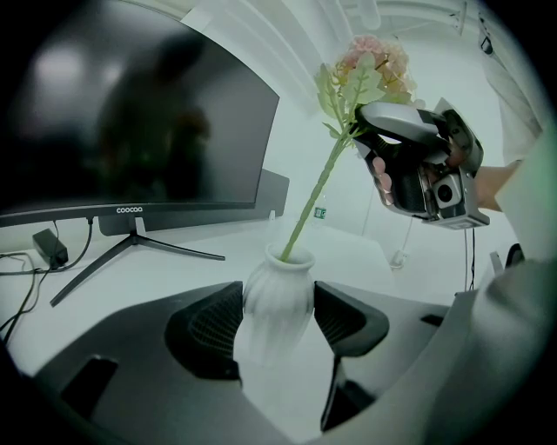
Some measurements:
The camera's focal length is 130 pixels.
Tell me the distance from the viewpoint to the surface at x=286, y=259.

9.1 centimetres

From the camera, how far is the surface at x=230, y=235?

40.6 centimetres

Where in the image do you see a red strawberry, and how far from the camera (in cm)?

Not visible

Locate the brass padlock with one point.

Brass padlock not visible

Find a white ribbed vase and give the pixel.

x=276, y=301

